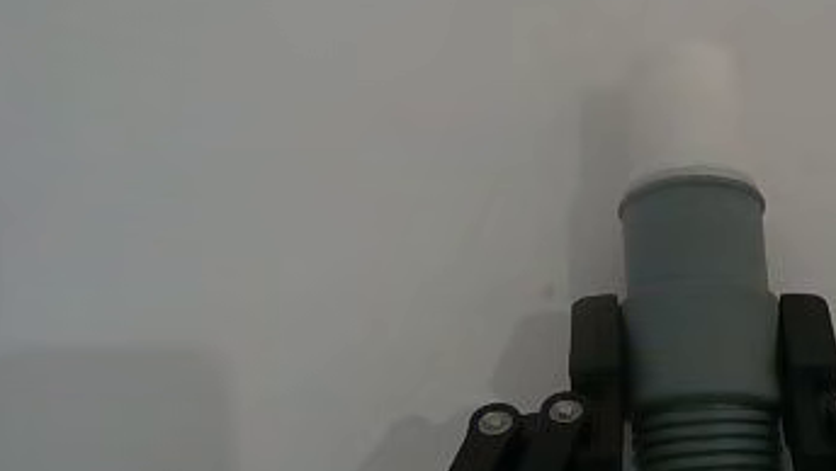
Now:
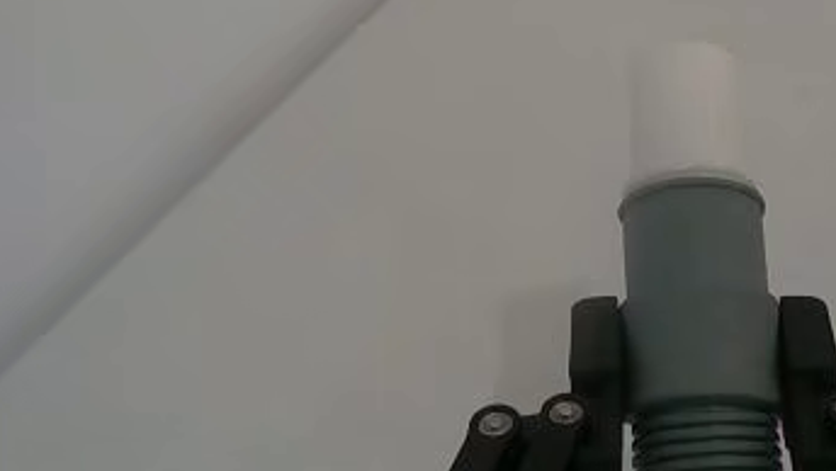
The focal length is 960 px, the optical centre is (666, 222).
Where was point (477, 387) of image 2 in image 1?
[471, 62]
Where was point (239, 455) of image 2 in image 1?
[147, 59]
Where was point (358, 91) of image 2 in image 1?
out of view
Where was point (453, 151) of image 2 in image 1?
out of view
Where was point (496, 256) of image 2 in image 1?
out of view
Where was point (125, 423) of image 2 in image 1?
out of view
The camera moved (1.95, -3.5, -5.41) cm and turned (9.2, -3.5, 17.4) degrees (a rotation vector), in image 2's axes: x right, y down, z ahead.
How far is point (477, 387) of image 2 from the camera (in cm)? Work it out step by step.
Same point in image 1: (471, 62)
Lens distortion: small
Without the rotation = (471, 62) rotated by (-9.2, 3.5, -17.4) degrees = (517, 272)
Shift in y = 272 − 387 = -115 px
Pixels from centre = 272 − 222 = 50 px
Depth = (focal length × move down − pixels from centre × move ahead) / shift = (960 × (-3.5) − 50 × (-5.41)) / (-115) = (-3360 − (-270.5)) / (-115) = -3089.5 / (-115) = 26.9 cm
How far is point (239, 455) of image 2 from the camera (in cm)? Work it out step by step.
Same point in image 1: (147, 59)
Lens distortion: small
Without the rotation = (147, 59) rotated by (-9.2, 3.5, -17.4) degrees = (219, 363)
Shift in y = 363 − 455 = -92 px
Pixels from centre = 363 − 222 = 141 px
Depth = (focal length × move down − pixels from centre × move ahead) / shift = (960 × (-3.5) − 141 × (-5.41)) / (-92) = (-3360 − (-762.81)) / (-92) = -2597.19 / (-92) = 28.2 cm
